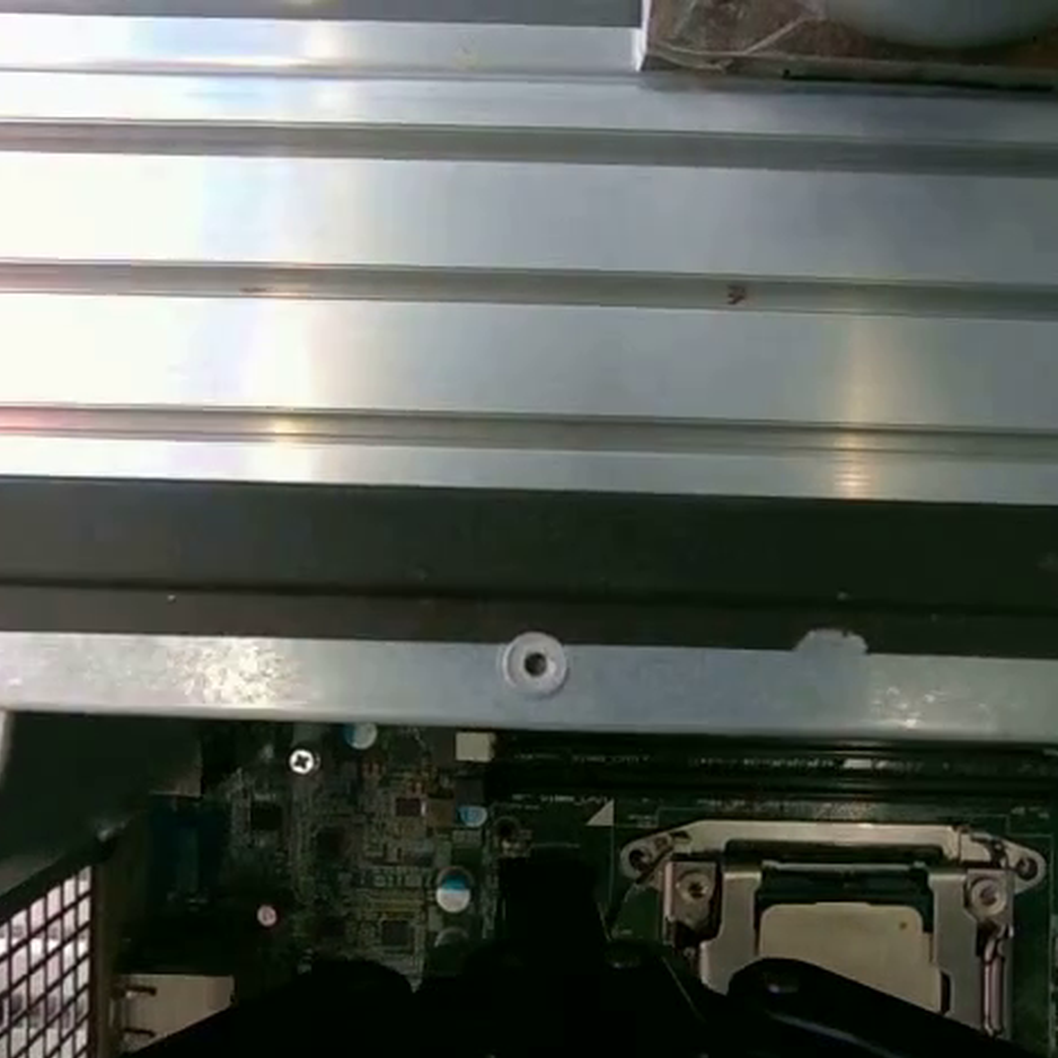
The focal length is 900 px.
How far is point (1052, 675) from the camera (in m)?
0.069
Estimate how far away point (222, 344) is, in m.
0.244
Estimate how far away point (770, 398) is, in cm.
24.5
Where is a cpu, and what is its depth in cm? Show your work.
Location: (831, 944)
Opposite edges: (764, 911), (935, 962)
Span in the image = sqrt((935 - 764)^2 + (962 - 911)^2) = 178 px
Real span: about 4.2 cm
Distance from the camera = focal length * real span / span in the image = 900 * 4.2 / 178 = 21.2 cm
